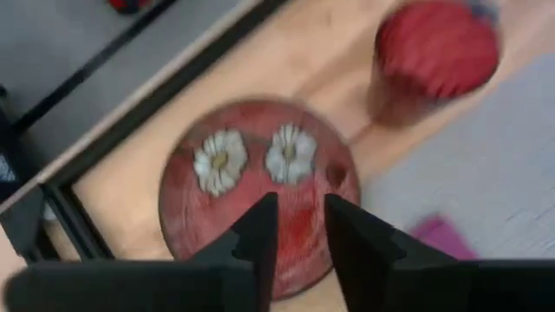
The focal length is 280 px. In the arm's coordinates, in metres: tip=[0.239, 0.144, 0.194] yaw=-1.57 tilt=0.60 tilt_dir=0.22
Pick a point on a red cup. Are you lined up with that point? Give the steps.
Red cup: at (434, 52)
Going straight down, the gripper lands at: (316, 218)
Error right in the image ≈ 0.093 m
Error up in the image ≈ 0.118 m
Image right, in the arm's axes = (cos(yaw), sin(yaw)) = (cos(-1.57), sin(-1.57)) = (0.001, -1.000)
Image up, in the arm's axes = (-sin(yaw), cos(yaw)) = (1.000, 0.001)
Move = error right * image right + error up * image up = 0.093 * (0.001, -1.000) + 0.118 * (1.000, 0.001) = (0.118, -0.093) m
New position = tip + move = (0.239, 0.144) + (0.118, -0.093) = (0.357, 0.051) m
Distance to move = sqrt(0.118^2 + (-0.093)^2) = 0.150 m
Lined up (within 0.02 m)? 0.150 >= 0.02, so no
